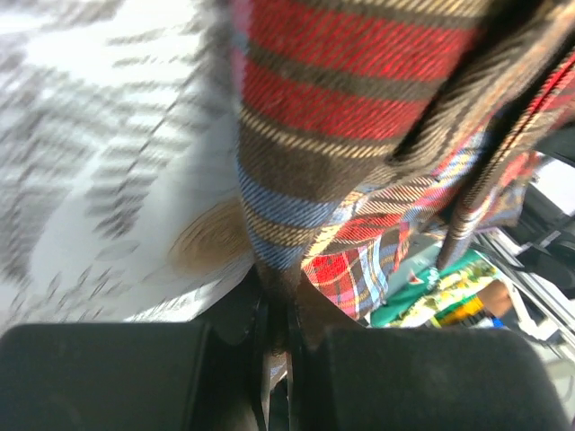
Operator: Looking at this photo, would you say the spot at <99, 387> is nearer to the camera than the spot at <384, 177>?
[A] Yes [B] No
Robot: A
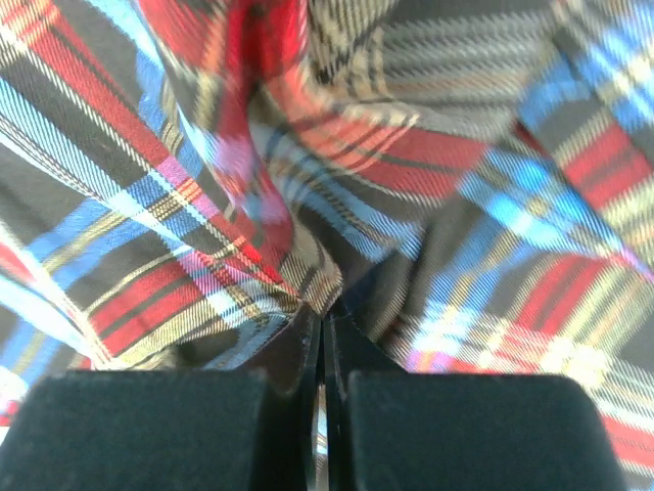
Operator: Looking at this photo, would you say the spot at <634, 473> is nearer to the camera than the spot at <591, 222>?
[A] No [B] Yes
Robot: A
